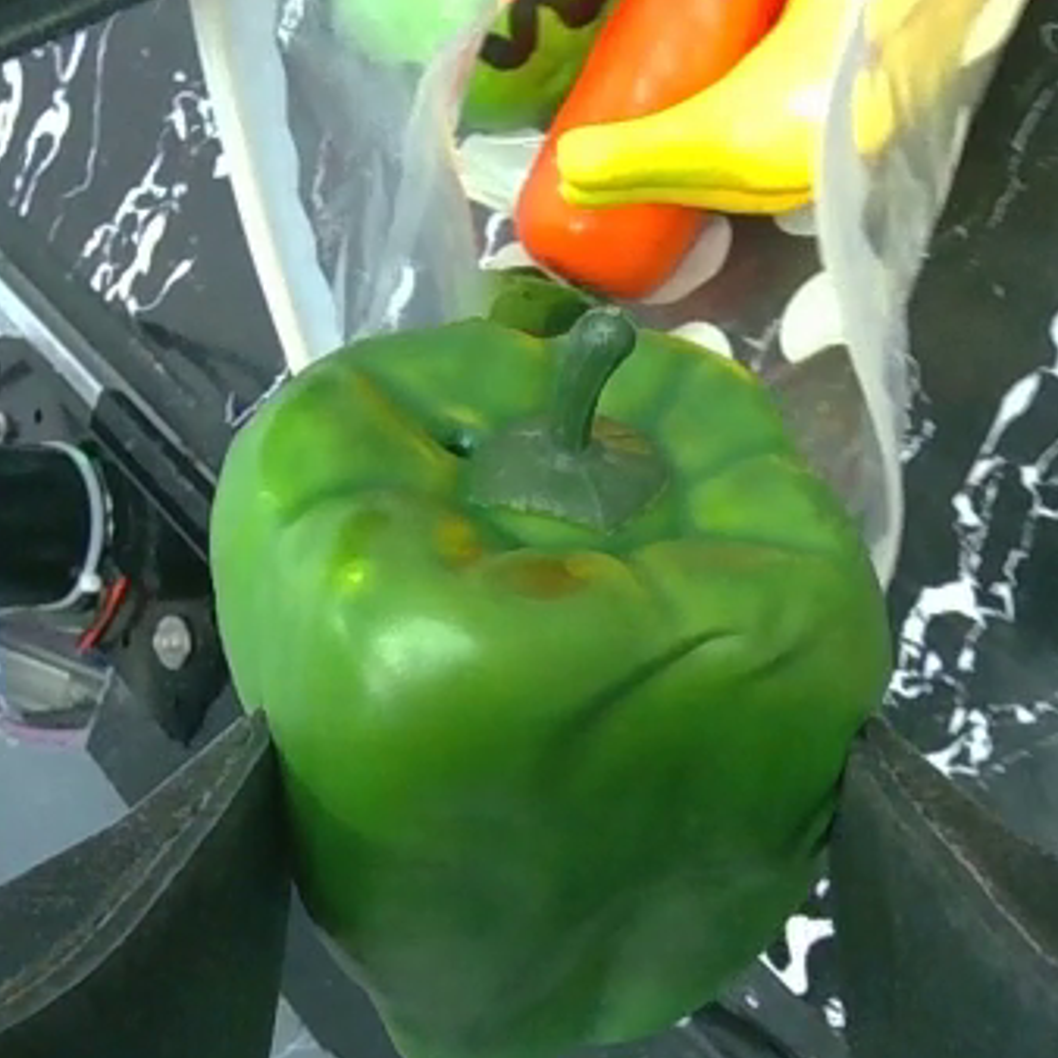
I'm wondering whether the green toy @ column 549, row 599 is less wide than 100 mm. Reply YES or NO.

YES.

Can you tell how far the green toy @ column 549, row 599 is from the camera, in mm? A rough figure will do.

116 mm.

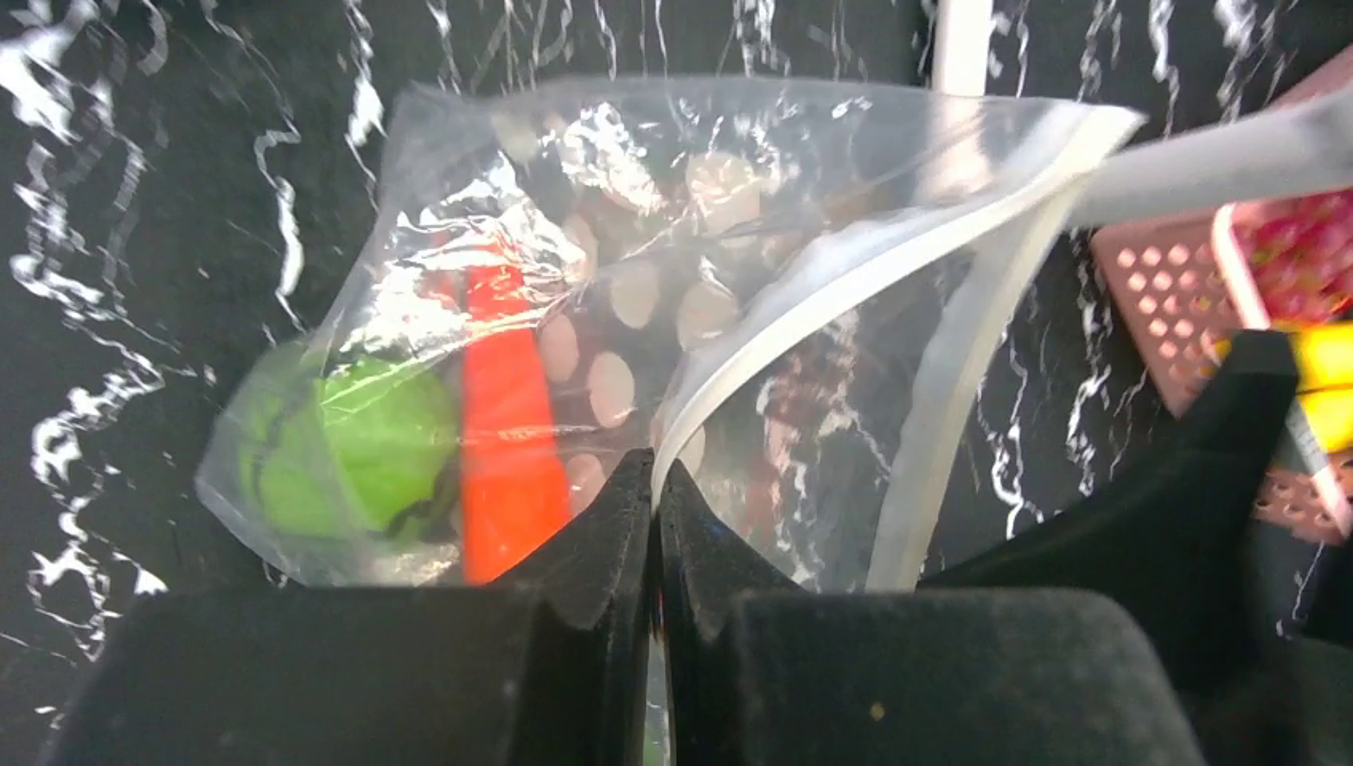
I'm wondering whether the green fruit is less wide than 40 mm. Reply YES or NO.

NO.

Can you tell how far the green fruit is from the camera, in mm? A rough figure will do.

293 mm.

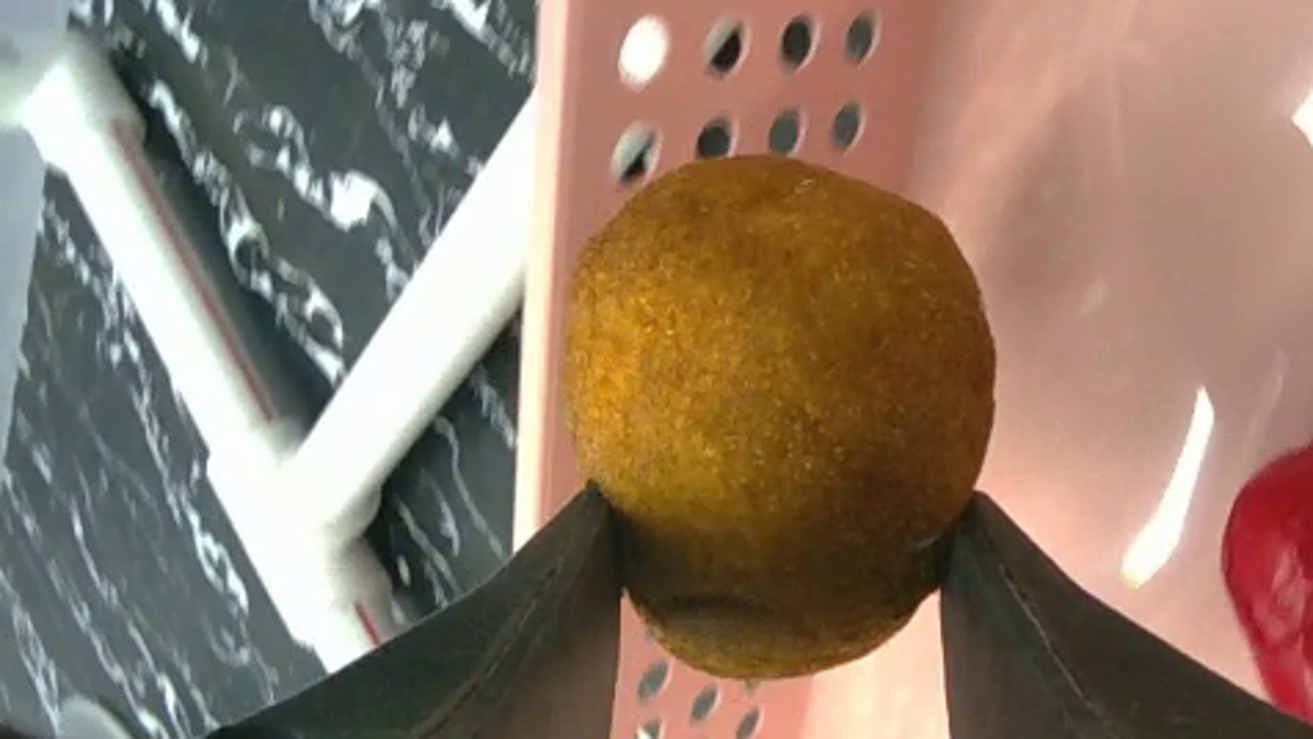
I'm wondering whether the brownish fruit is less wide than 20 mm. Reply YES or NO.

NO.

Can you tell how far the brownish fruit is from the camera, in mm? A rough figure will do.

121 mm.

